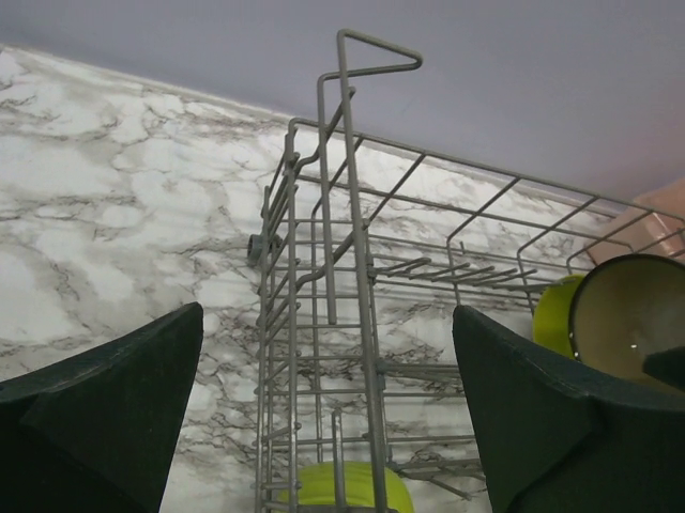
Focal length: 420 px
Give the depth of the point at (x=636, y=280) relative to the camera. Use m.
0.310 meters.

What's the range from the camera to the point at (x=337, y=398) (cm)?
40.6 centimeters.

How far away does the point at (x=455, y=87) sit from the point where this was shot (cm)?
53.7 centimeters.

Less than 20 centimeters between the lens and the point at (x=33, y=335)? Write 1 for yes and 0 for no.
0

